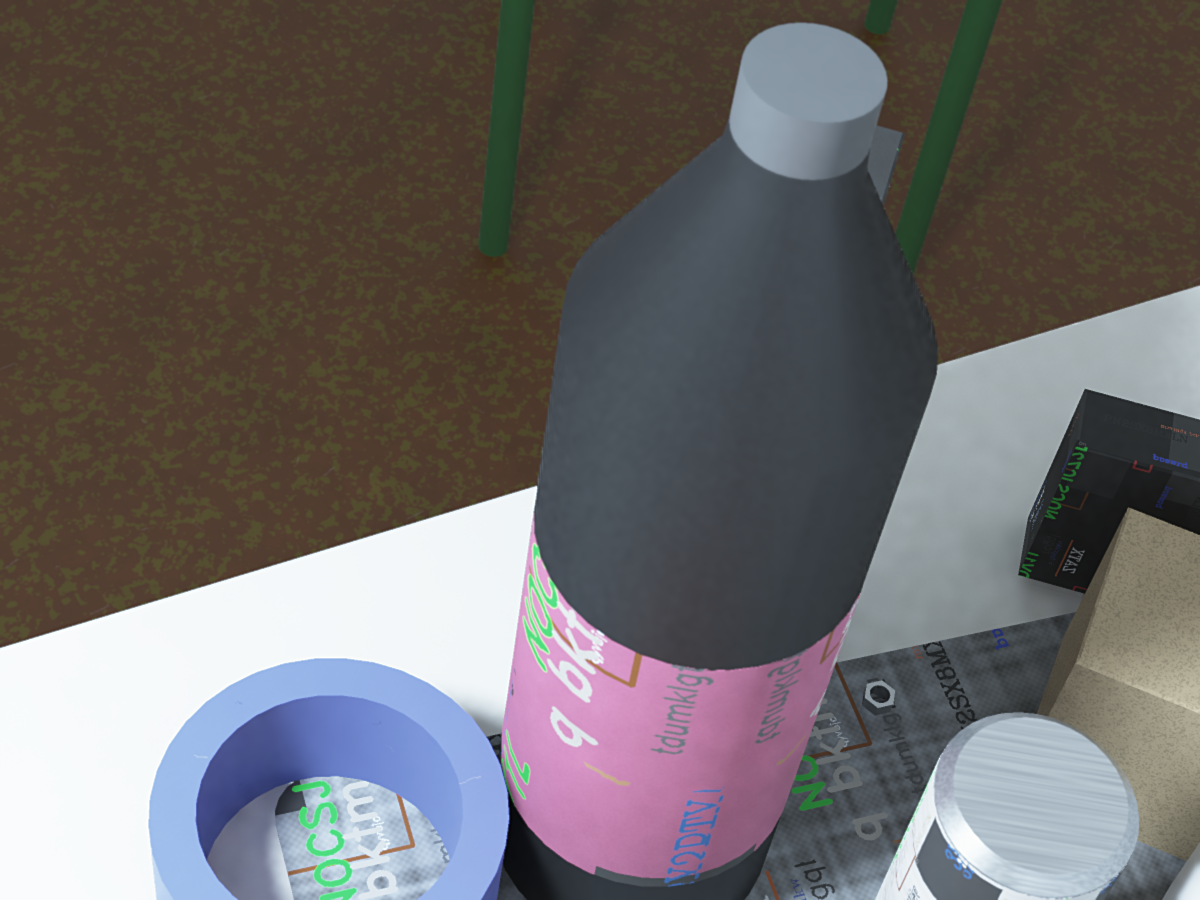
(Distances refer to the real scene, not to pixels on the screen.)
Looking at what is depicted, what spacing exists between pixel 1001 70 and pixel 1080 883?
1816 millimetres

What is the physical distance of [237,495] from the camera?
1.80 metres

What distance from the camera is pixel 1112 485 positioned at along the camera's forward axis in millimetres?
709

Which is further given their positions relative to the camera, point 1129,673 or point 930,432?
point 930,432

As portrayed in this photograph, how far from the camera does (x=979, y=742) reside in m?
0.55

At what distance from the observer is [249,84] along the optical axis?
2.11m

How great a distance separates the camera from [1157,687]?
640 mm

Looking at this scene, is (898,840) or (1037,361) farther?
(1037,361)

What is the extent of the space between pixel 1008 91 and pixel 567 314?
5.981ft

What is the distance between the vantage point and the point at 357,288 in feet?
6.43

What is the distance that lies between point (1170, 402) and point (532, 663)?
34.3 cm

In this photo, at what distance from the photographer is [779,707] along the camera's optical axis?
557 millimetres

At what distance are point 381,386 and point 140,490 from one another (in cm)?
23.3

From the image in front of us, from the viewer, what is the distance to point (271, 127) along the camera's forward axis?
2.08 metres

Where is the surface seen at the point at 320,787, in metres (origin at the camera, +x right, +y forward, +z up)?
(-0.087, 0.674, -0.106)

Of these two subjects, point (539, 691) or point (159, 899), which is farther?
point (159, 899)

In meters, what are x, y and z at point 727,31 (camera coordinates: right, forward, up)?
(0.133, 2.242, 0.436)
